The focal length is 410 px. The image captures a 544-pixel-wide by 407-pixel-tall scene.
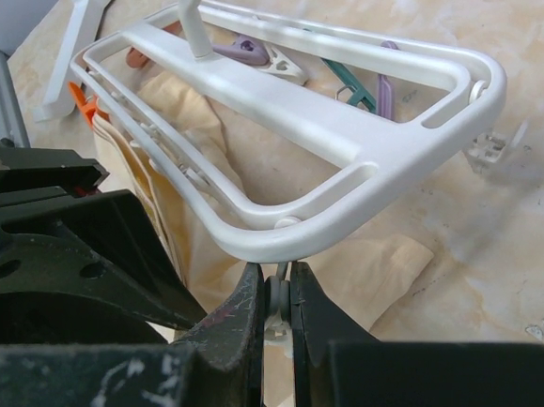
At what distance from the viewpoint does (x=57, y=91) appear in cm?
44.2

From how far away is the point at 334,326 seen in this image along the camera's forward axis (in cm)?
8.4

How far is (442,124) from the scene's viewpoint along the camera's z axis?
14.7 centimetres

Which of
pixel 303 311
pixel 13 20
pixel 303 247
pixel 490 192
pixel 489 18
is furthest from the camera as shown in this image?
pixel 13 20

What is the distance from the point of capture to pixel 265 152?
30.3 centimetres

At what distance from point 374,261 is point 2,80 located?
0.59 metres

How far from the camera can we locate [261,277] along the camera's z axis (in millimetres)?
124

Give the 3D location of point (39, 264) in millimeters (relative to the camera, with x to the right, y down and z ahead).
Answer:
(-69, 18, 124)

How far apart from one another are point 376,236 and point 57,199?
16.8 cm

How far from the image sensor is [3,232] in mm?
109

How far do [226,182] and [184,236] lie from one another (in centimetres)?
11.7

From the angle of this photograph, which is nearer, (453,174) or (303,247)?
(303,247)

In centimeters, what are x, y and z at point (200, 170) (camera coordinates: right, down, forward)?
(-2.8, -1.3, 16.6)

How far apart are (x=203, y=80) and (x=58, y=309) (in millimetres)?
146

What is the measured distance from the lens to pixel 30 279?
127 mm

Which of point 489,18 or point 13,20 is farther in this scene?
point 13,20

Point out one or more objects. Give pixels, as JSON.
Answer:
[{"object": "hanger", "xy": [320, 126]}]

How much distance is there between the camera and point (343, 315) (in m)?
0.09
